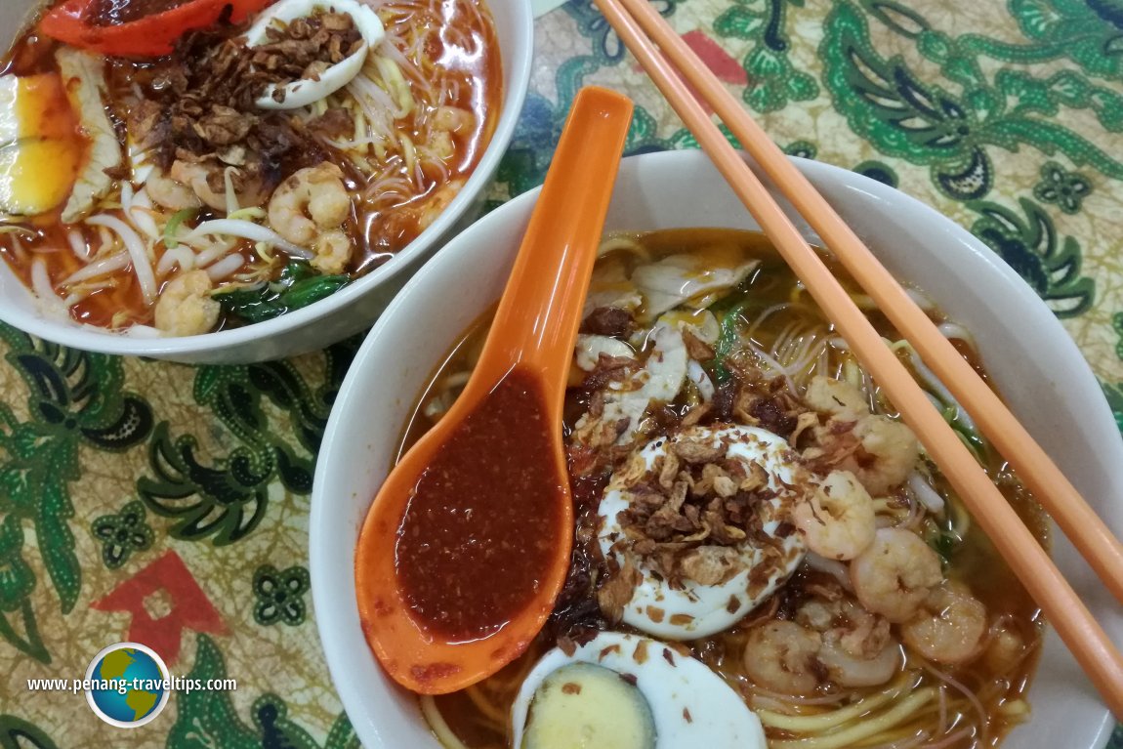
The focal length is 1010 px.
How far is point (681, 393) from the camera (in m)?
0.23
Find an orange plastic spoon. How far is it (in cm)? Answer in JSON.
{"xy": [480, 501], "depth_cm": 21.4}
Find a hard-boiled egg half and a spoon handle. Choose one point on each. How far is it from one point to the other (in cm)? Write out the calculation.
Hard-boiled egg half: pixel (750, 554), depth ~ 20.7 cm
Spoon handle: pixel (561, 246), depth ~ 22.5 cm
Difference in the image plane ~ 7.6 cm
Depth difference = 22.5 - 20.7 = 1.8 cm
Straight-line distance = sqrt(difference in the image plane**2 + depth difference**2) = sqrt(7.6**2 + 1.8**2) = 7.8 cm
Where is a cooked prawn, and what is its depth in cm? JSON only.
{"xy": [852, 643], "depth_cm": 20.5}
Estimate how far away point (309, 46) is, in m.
0.26
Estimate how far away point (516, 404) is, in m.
0.23
